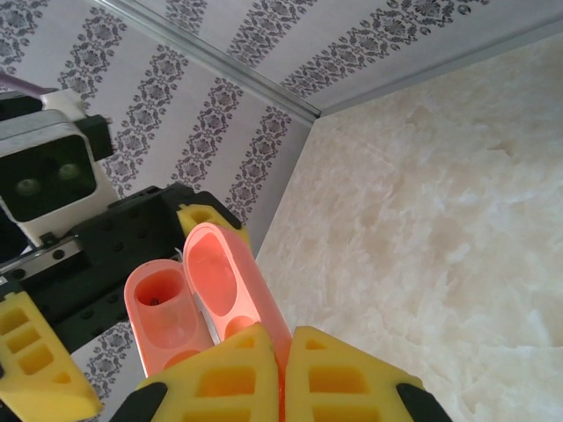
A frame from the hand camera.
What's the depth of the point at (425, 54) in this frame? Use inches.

18.7 inches

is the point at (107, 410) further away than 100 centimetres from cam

no

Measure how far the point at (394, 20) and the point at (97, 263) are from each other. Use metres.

0.447 metres

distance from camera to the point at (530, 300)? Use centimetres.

24.4 centimetres

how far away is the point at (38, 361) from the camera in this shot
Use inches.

6.0 inches

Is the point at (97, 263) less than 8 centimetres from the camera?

no

